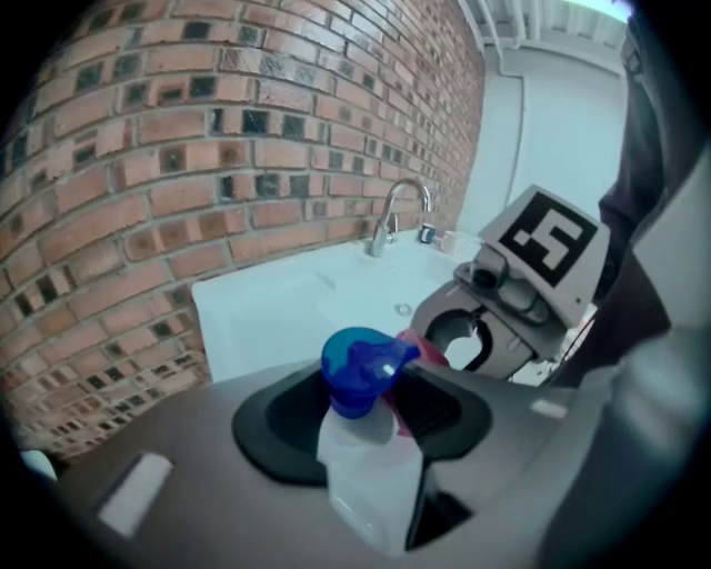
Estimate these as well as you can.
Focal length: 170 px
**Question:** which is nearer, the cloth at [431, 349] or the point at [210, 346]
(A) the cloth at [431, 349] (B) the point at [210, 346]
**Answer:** A

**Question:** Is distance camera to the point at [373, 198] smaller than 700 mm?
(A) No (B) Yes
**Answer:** B

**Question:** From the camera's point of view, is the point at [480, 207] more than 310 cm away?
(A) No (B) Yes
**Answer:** A

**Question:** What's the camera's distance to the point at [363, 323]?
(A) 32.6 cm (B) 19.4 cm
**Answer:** A

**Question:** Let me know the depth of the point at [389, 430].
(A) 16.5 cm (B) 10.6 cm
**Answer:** A

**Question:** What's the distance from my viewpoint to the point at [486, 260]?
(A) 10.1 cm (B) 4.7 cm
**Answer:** A

